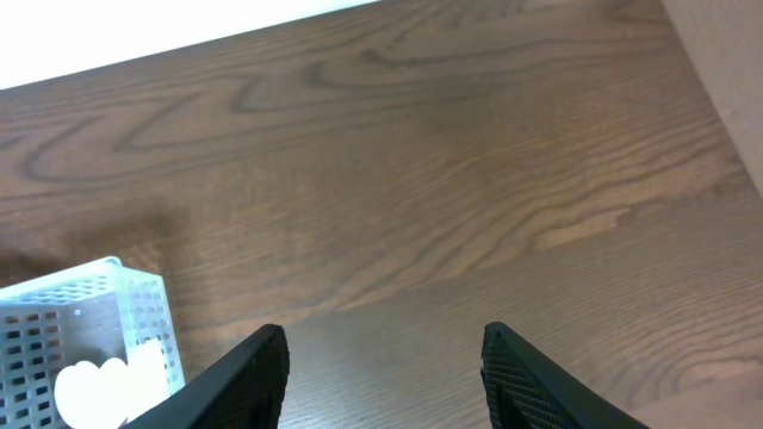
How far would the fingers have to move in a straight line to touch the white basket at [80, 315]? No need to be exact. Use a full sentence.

From the end effector fingertips to the white basket it is 0.44 m.

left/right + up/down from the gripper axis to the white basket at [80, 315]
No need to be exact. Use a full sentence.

To line the gripper up with the white basket at [80, 315] in its own frame, it should move 0.31 m to the left and 0.19 m down.

